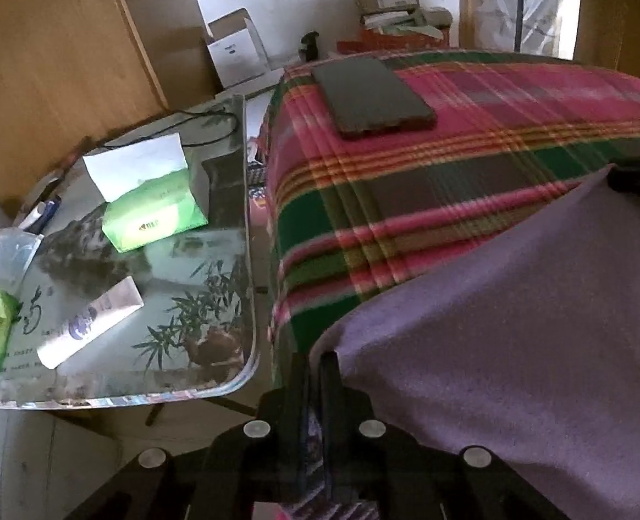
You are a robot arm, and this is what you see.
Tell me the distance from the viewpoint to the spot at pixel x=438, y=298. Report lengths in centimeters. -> about 13.3 centimeters
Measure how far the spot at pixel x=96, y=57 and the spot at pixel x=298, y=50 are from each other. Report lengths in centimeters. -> about 74.8 centimeters
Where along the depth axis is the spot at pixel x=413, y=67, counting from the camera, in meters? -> about 0.315 meters
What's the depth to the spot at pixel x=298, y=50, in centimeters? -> about 107.5 centimeters
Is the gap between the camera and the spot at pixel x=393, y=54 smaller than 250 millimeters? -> nope
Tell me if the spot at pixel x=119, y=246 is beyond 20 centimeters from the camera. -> yep
